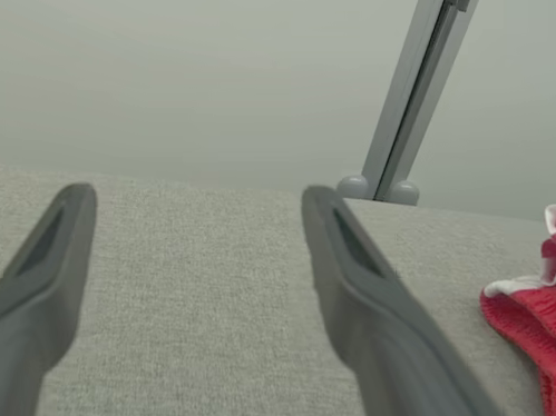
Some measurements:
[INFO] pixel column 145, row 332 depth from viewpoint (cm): 25.4
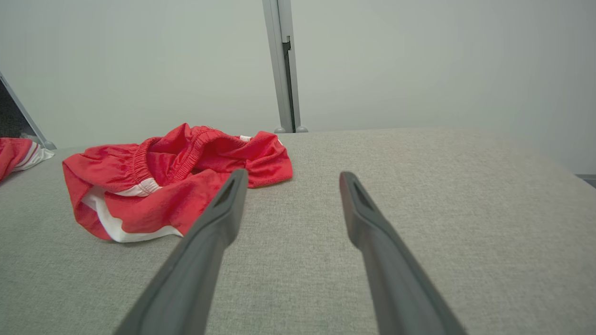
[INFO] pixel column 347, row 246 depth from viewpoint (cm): 21.4
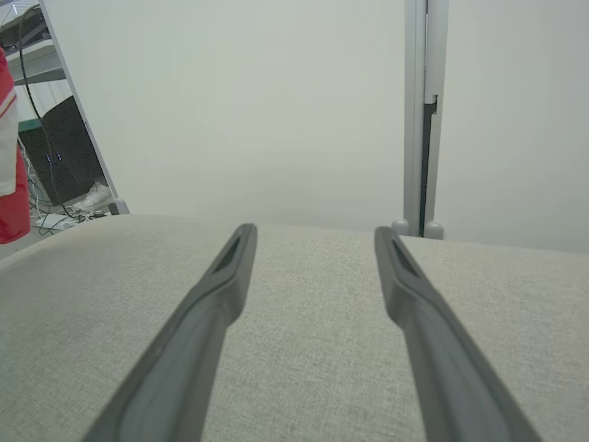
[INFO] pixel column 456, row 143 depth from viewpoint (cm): 53.3
